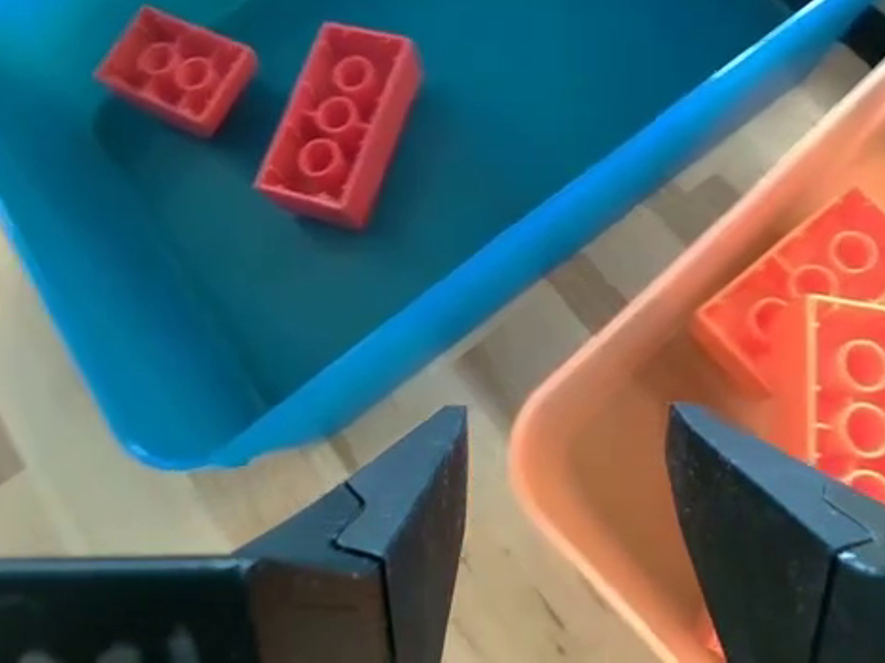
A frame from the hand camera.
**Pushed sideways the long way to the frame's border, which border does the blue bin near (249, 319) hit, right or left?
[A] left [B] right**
B

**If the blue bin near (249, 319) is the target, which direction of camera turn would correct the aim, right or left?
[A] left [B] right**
A

